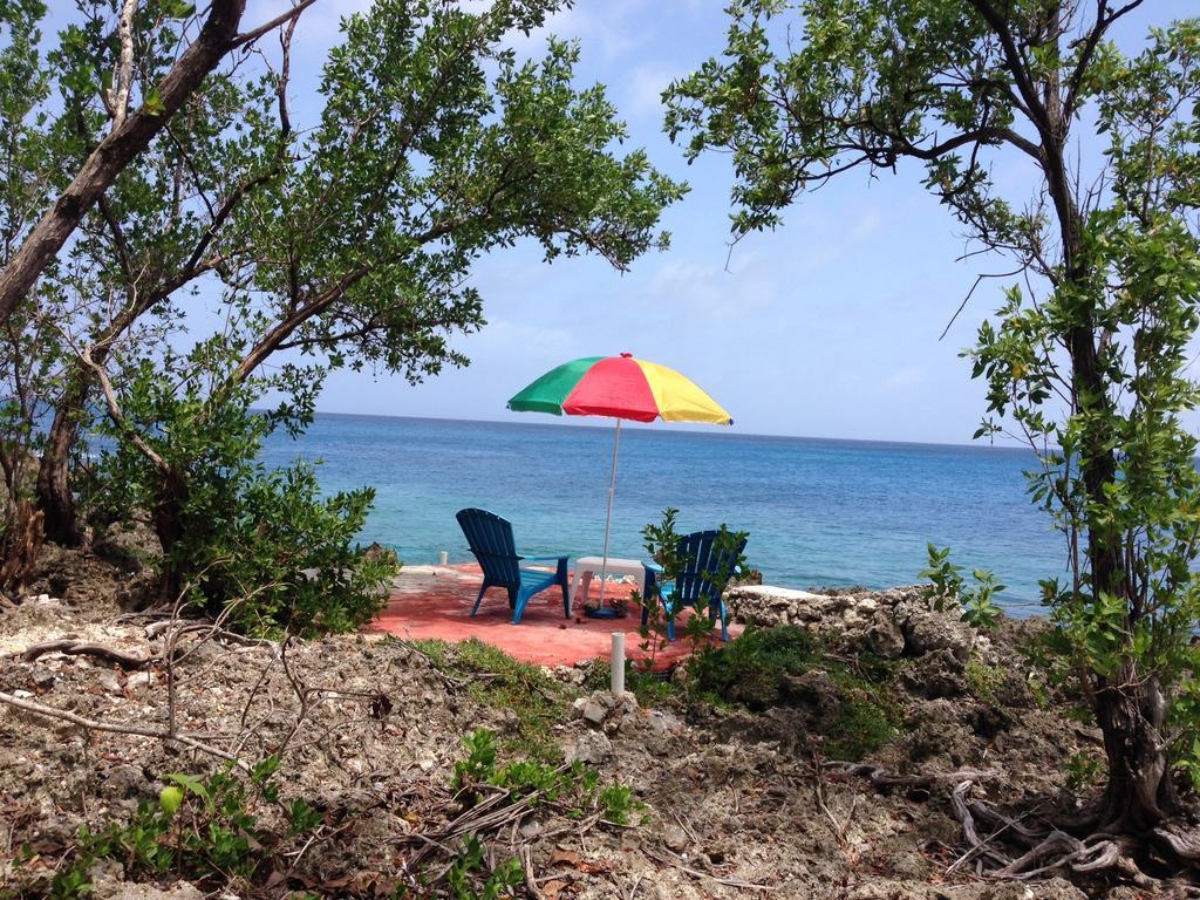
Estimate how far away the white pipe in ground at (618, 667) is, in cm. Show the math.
Opposite edges: (618, 631), (617, 696)
Real span: about 37.5 cm
Span in the image = sqrt((618 - 617)^2 + (696 - 631)^2) = 65 px
Focal length: about 940 px
Depth = focal length * real span / span in the image = 940 * 37.5 / 65 = 542.3 cm
